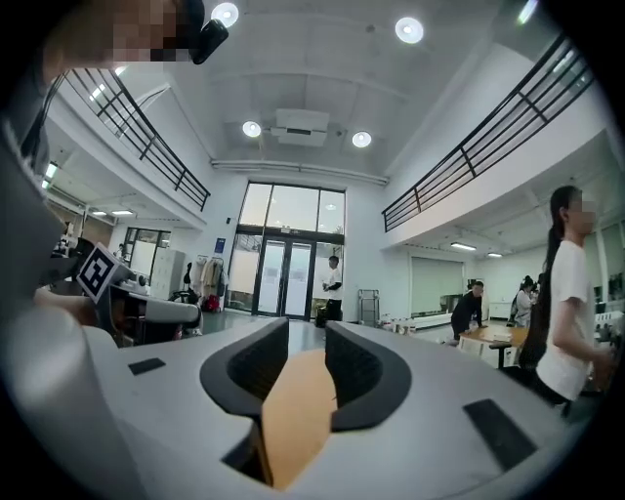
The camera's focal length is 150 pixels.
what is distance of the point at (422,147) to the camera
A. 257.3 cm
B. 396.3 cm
A. 257.3 cm
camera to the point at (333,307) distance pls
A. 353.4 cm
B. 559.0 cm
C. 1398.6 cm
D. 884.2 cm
A. 353.4 cm
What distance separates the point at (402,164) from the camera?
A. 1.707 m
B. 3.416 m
B. 3.416 m
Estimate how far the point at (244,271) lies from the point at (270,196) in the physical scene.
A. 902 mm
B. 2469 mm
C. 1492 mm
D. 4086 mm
B. 2469 mm
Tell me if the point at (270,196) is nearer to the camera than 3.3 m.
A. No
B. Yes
A. No
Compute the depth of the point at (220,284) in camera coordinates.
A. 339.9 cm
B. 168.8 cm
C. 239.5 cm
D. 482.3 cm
A. 339.9 cm
